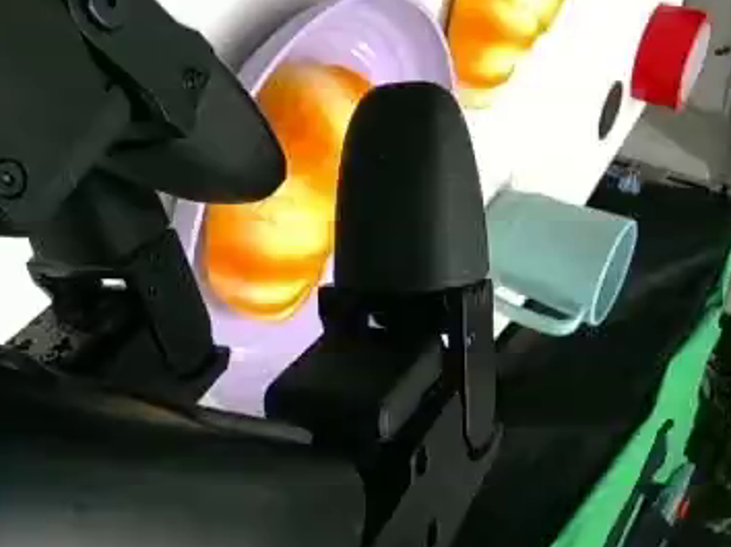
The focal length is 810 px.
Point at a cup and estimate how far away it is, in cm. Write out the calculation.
Position in the image: (562, 254)
Edge pixels: (534, 328), (567, 204)
Span in pixels = √((567 − 534)² + (328 − 204)²) = 128 px
Real span ≈ 9.1 cm
Depth = focal length × real span ÷ span in pixels = 810 × 9.1 ÷ 128 = 57.6 cm
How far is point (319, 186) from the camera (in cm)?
30.2
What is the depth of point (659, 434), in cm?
113.8
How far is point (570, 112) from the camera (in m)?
0.669
